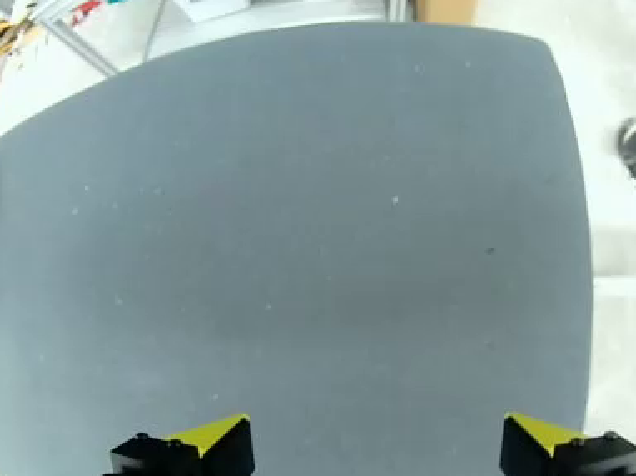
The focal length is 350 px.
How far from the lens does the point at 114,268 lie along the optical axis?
1.229ft

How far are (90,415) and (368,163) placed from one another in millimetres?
467

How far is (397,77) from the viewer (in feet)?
1.147

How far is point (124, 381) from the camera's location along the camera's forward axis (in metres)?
0.354

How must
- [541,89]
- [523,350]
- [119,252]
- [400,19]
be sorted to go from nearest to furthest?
[523,350], [541,89], [119,252], [400,19]

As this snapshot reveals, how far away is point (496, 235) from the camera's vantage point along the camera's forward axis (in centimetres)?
30.8

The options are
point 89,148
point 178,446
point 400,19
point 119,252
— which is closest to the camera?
point 178,446

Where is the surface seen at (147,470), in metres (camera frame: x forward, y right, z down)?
(0.065, -0.045, 0.053)

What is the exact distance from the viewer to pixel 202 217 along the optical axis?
0.361 meters

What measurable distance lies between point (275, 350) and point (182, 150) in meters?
0.244

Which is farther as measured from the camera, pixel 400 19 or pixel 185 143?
pixel 400 19

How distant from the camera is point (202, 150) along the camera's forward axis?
1.225 feet

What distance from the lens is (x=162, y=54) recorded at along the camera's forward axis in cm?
123.8

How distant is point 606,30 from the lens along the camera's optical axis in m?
1.059

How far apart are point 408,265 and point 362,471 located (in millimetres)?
213

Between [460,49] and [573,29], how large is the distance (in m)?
1.404

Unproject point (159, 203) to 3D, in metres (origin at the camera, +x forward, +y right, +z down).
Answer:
(0.374, -0.182, -0.043)

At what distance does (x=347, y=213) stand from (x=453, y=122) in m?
0.146

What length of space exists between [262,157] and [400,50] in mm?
194

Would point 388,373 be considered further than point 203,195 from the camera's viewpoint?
No

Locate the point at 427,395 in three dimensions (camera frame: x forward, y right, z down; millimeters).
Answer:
(297, 100, 147)

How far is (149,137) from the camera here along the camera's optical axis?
392mm

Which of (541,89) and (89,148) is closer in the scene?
(541,89)
